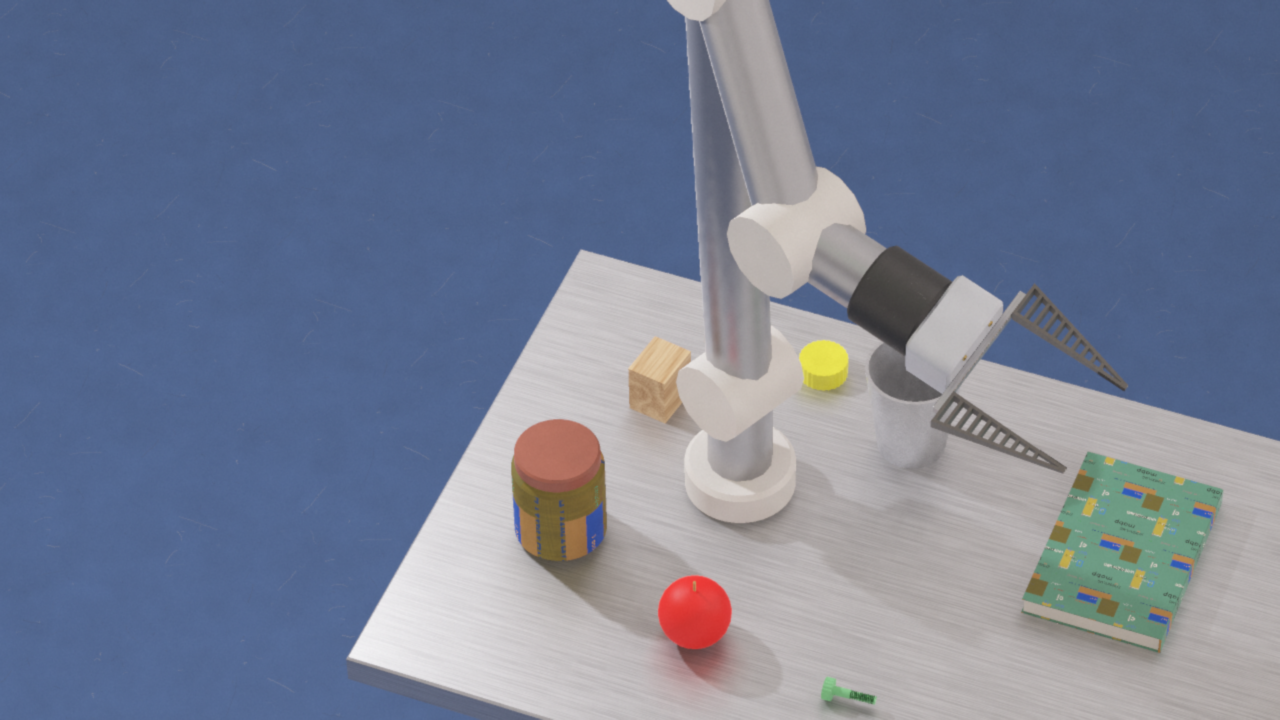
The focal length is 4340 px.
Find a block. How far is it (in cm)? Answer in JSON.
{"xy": [657, 379], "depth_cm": 377.5}
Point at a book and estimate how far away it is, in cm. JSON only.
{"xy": [1122, 551], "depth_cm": 367.5}
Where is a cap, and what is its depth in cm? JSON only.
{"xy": [824, 365], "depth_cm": 382.7}
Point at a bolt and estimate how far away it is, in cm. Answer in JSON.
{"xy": [844, 692], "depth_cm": 358.3}
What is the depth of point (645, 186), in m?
5.247
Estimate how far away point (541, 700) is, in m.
3.599
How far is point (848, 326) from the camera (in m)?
3.885
